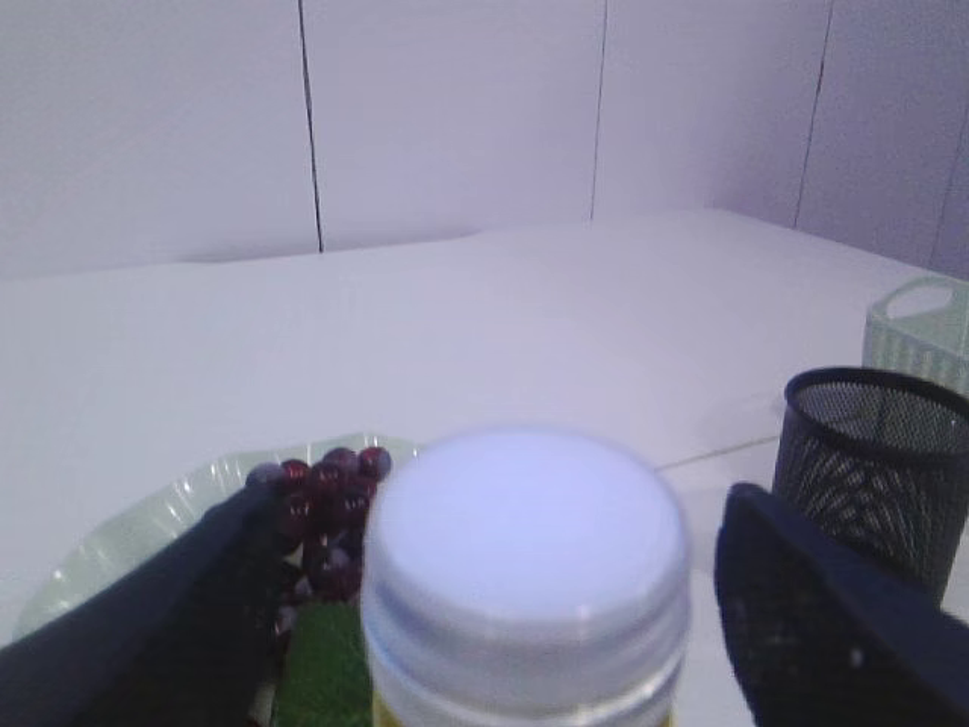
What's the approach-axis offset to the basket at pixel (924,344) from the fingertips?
10.8 inches in the pointing direction.
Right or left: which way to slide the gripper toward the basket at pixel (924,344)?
Right, no doubt.
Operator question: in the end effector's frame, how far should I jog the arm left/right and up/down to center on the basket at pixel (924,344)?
The gripper should go 9.1 inches right and 3.0 inches down.
